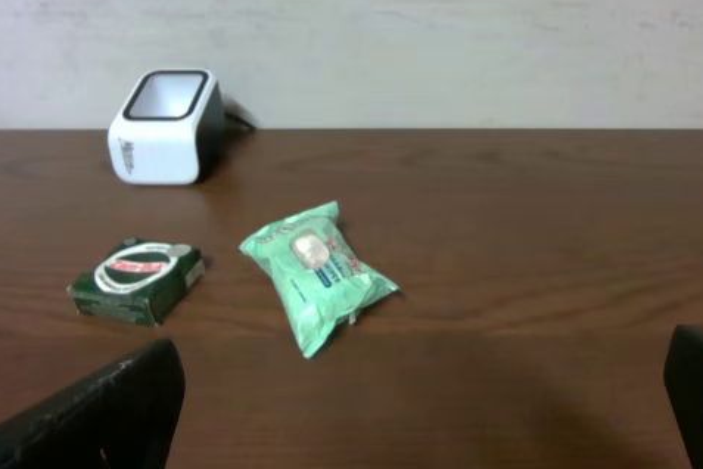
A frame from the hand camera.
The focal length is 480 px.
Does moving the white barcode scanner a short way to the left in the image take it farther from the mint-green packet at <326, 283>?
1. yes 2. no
1
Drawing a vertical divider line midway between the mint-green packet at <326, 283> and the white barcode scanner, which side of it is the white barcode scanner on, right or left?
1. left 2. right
1
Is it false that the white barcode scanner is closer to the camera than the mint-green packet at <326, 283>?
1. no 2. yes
2
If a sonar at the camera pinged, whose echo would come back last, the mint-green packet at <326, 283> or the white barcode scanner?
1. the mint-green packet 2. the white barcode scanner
2
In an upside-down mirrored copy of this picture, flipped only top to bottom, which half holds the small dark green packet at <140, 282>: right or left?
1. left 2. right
1
